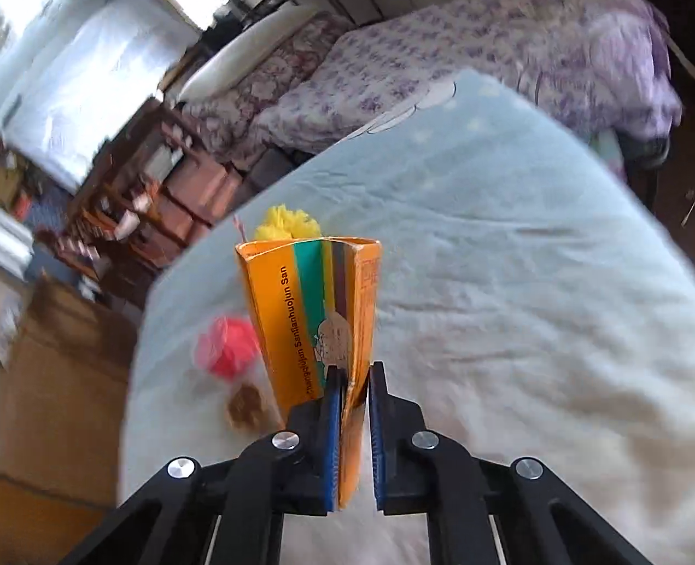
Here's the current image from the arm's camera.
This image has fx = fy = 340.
closest between point 183,422 and the flattened orange carton located at 309,312 ... the flattened orange carton located at 309,312
camera-to-point 475,92 distance ... 22.9 cm
camera range to point 527,272 ... 13.9 cm
farther object (point 456,239 | point 187,37) ... point 187,37
